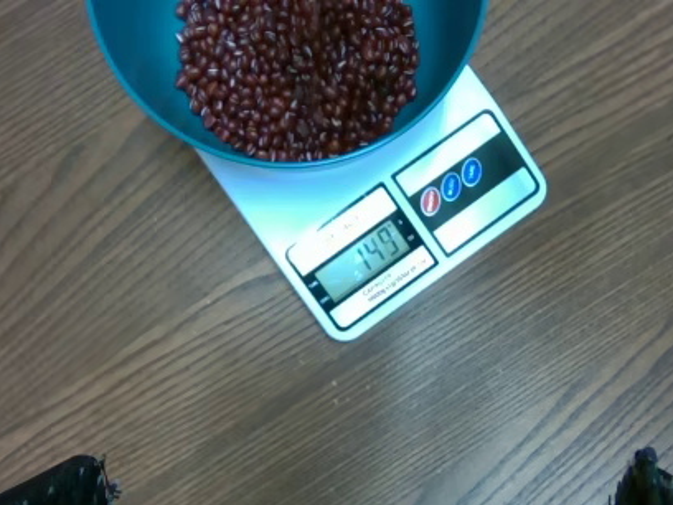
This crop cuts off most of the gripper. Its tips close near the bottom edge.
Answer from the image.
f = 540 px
The along-axis distance from the fingertips to the bowl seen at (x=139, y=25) works out to 8.3 in.
Along the tool axis, the white scale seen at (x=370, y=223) sits beyond the tool tip by 8.5 in.
From the fingertips, the distance to the display comes to 8.5 in.
In the left-right direction, the bowl is displaced from the claw by 4.3 in left.
